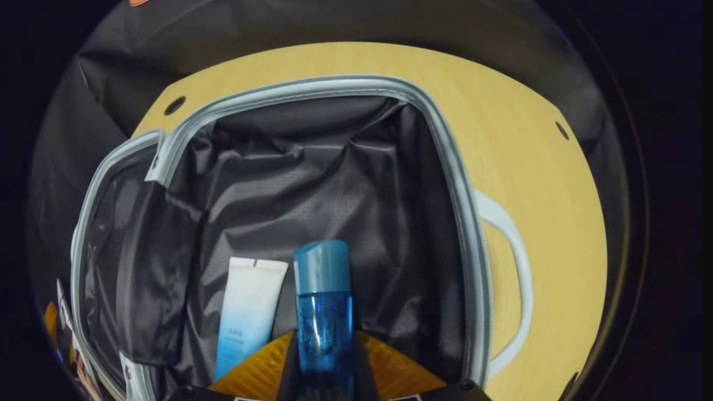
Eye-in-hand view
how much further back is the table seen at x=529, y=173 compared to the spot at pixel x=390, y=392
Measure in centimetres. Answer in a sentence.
I'd say 19.3 centimetres.
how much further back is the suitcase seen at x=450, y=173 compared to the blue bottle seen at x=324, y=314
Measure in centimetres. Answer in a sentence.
I'd say 2.4 centimetres.
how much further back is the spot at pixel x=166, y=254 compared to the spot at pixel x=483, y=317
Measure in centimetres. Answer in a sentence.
I'd say 4.7 centimetres.
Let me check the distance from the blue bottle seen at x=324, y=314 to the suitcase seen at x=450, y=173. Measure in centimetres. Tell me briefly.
Straight line: 11.5 centimetres.
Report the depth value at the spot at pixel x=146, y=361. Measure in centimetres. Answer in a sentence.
The camera is 9.4 centimetres from the spot at pixel x=146, y=361.
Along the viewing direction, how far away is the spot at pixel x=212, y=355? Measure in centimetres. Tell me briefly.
About 13.4 centimetres from the camera.
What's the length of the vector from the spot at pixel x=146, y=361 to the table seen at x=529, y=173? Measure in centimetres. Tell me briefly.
45.2 centimetres
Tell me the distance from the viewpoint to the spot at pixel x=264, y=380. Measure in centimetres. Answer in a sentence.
It's about 7.0 centimetres away.
